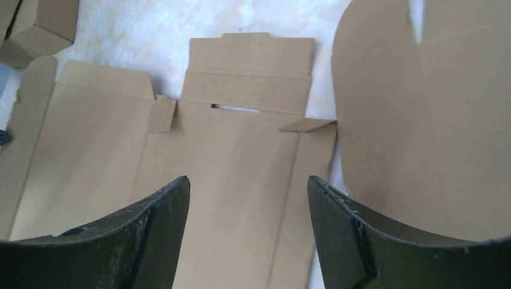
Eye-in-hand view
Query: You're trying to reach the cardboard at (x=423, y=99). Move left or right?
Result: right
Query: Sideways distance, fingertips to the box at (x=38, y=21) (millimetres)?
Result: 297 to the left
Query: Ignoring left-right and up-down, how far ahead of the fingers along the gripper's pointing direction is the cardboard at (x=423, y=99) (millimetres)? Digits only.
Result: 57
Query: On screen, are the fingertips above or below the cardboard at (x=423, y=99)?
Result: below
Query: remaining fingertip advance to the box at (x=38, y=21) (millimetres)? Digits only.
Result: 283
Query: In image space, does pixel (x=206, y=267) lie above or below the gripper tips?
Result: below
